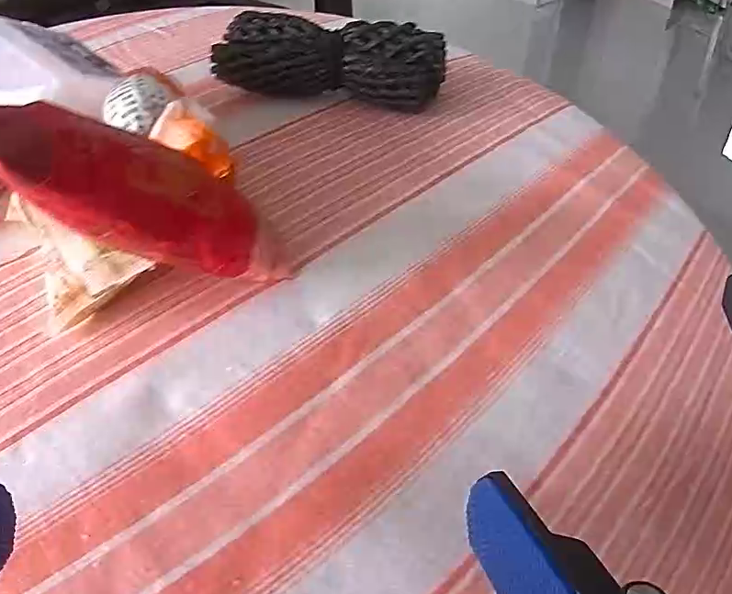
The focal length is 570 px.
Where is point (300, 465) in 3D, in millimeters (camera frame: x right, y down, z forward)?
(-17, 46, 149)

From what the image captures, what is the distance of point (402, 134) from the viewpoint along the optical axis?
0.280 meters

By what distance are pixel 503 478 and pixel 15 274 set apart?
0.189m

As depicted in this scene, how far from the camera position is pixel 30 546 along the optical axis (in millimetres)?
119

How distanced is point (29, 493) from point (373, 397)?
0.344 ft

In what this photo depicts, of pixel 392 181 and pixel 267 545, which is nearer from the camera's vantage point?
pixel 267 545

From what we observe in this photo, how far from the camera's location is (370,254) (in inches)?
8.38

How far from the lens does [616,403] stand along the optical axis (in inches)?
6.89

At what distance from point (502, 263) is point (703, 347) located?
9.2 centimetres

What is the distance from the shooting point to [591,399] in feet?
0.574

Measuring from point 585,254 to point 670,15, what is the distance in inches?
137.32

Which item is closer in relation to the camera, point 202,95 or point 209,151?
point 209,151

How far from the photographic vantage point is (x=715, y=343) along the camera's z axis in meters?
0.201

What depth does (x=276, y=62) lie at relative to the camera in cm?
27.4

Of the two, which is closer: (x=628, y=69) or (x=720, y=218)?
(x=720, y=218)

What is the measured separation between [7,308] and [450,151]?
21.3 cm

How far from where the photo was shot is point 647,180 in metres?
0.280

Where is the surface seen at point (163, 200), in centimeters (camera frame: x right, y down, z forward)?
(-5.4, -2.7, 14.3)

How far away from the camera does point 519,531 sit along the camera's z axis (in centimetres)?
9.4

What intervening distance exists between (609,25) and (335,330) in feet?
8.702

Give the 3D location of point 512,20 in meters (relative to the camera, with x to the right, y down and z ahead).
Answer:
(0.627, -1.077, 1.992)

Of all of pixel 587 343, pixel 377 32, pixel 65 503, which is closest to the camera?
pixel 65 503

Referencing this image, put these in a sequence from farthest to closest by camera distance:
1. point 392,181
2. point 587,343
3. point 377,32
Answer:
point 377,32 → point 392,181 → point 587,343
